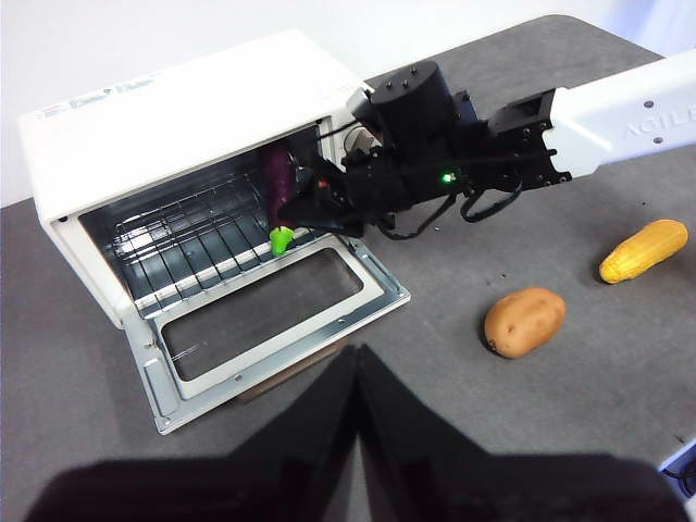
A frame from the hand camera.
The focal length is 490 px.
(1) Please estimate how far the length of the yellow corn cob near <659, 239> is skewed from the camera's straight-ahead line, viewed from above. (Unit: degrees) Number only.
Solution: 65
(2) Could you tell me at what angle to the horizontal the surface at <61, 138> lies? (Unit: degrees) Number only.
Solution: 0
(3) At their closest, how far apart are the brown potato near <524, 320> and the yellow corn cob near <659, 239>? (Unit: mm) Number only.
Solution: 94
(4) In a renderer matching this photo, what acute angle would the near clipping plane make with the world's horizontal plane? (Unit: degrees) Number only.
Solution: 41
